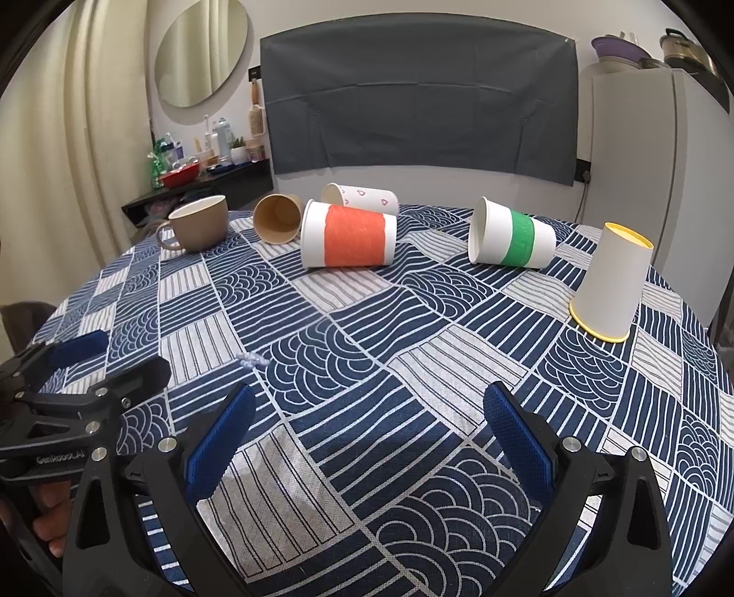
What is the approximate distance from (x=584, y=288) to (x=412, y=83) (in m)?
0.88

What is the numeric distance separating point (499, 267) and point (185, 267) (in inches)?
15.91

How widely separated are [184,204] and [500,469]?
1.15m

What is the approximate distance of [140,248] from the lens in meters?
0.45

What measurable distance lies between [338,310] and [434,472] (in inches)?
6.02

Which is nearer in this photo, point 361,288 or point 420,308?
point 420,308

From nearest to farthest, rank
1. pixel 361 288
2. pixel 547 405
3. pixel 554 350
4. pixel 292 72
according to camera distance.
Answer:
1. pixel 547 405
2. pixel 554 350
3. pixel 361 288
4. pixel 292 72

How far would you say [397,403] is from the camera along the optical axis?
16.0 centimetres

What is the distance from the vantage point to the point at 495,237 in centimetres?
25.3

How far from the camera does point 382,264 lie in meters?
0.29

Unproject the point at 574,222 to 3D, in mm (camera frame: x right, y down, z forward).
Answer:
(801, -319, 831)

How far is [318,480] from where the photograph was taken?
0.402 ft

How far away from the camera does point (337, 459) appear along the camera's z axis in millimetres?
132

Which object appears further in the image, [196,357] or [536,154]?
[536,154]

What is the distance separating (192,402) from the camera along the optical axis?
0.527 ft

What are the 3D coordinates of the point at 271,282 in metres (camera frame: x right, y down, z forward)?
(-0.100, -0.024, 0.285)

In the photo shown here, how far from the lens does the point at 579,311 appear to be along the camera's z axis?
204mm

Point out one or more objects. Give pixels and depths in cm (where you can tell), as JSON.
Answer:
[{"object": "tan mug", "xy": [198, 222], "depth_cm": 34.4}, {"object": "small clear scrap", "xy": [253, 361]}, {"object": "yellow-rimmed white cup", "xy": [610, 281]}, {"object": "green-banded cup", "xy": [512, 233], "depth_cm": 25.1}, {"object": "brown paper cup", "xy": [278, 217], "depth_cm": 38.3}, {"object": "orange-banded paper cup", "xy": [348, 236], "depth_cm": 26.1}]
